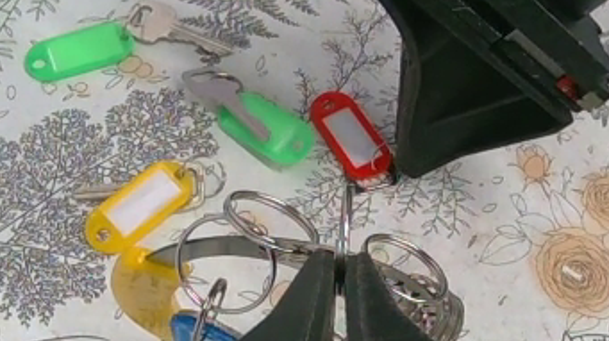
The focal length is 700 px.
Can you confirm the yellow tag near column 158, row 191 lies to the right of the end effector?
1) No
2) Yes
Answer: 1) No
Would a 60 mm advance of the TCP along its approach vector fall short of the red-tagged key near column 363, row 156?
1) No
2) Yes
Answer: 2) Yes
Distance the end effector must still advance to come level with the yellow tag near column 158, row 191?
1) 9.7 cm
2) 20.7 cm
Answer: 1) 9.7 cm
